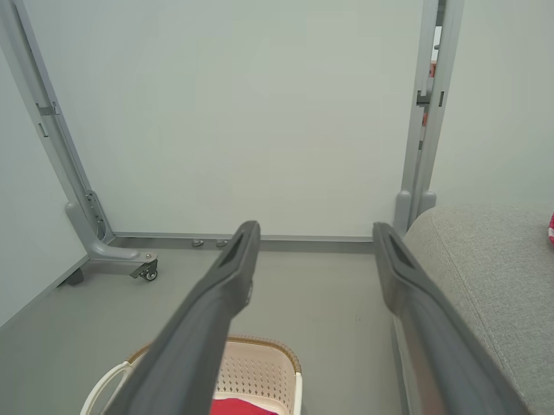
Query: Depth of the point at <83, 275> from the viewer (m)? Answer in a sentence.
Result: From the lens, the point at <83, 275> is about 0.929 m away.
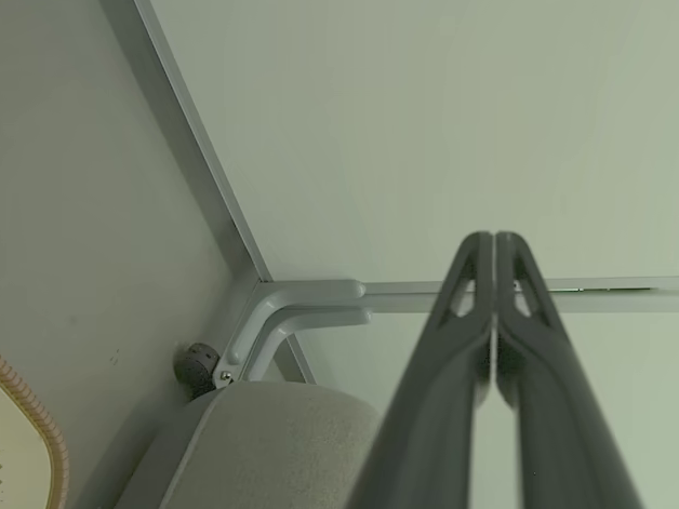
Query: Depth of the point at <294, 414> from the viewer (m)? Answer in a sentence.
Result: From the lens, the point at <294, 414> is about 0.684 m away.
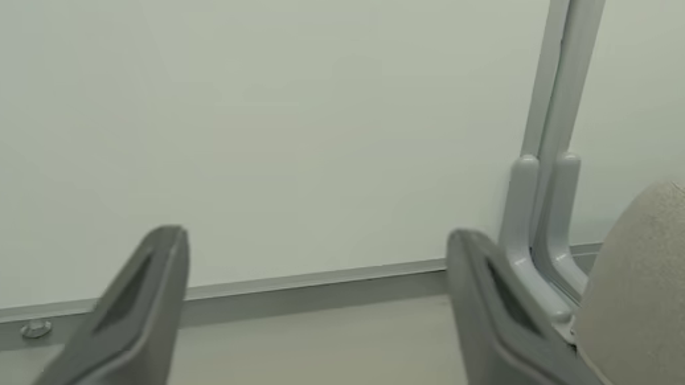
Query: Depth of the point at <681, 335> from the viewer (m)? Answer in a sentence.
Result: From the lens, the point at <681, 335> is about 0.578 m away.
